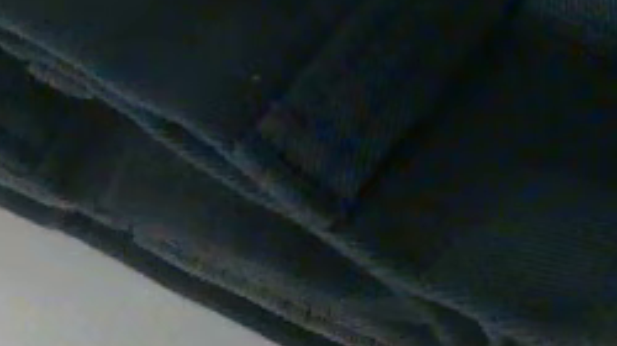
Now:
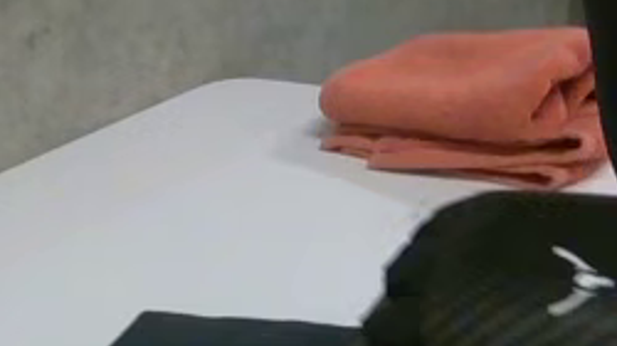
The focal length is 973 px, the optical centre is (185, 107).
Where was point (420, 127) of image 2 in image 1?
out of view
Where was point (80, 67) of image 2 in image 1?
out of view
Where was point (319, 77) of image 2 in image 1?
out of view
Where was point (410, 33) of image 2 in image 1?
out of view
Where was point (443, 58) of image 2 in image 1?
out of view
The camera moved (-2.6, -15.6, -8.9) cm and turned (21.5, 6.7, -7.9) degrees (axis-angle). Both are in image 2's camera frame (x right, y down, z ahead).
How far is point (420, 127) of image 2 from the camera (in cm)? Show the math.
In image 1: out of view, so can't triangulate
Depth ≈ 71.7 cm
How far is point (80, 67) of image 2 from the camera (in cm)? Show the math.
In image 1: out of view, so can't triangulate
Depth ≈ 93.1 cm
